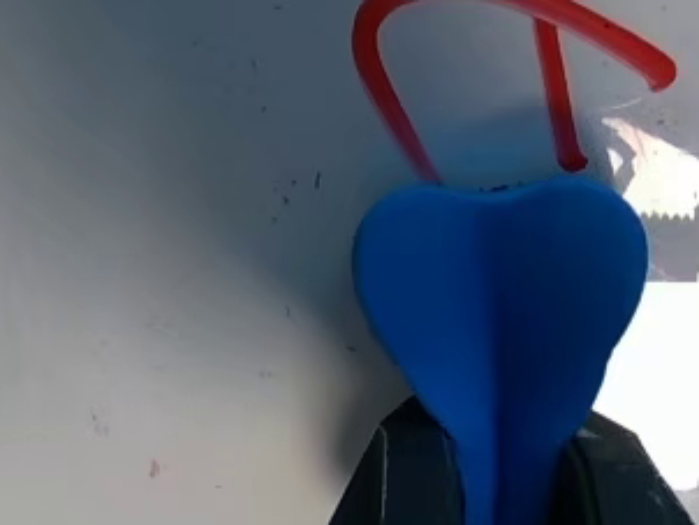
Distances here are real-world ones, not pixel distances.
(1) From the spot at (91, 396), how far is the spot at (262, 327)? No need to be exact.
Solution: 3 cm
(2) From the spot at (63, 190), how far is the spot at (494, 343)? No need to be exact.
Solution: 6 cm
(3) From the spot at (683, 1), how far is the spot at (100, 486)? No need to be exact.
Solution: 11 cm
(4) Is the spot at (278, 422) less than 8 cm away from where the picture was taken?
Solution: nope
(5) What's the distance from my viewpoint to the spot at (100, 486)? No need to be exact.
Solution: 15 cm
